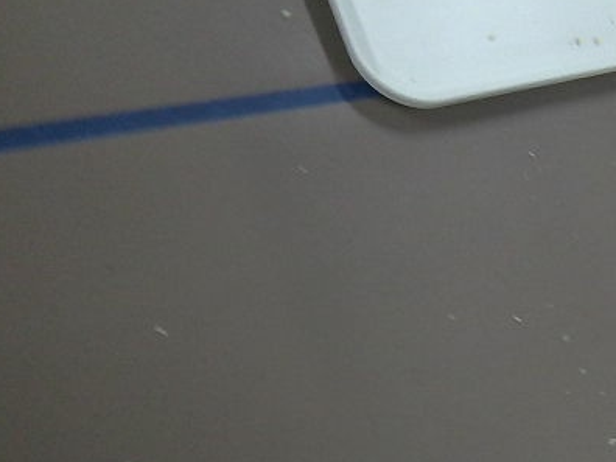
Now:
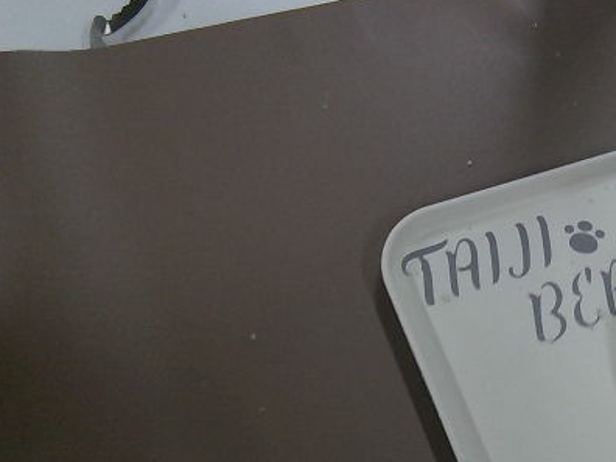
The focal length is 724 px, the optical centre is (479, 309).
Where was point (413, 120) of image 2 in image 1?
out of view
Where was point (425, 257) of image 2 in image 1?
out of view
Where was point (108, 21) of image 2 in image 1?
out of view
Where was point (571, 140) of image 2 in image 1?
out of view
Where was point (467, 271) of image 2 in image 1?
out of view
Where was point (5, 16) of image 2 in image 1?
out of view
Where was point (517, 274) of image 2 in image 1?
out of view
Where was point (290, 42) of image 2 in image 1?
out of view
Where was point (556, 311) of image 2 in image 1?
out of view
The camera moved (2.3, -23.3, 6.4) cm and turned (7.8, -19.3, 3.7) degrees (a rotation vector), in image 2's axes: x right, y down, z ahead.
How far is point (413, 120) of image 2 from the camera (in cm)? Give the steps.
Same point in image 1: out of view, so can't triangulate
Depth ~ 40.0 cm
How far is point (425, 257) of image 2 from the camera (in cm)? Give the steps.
Same point in image 1: out of view, so can't triangulate
Depth ~ 36.7 cm
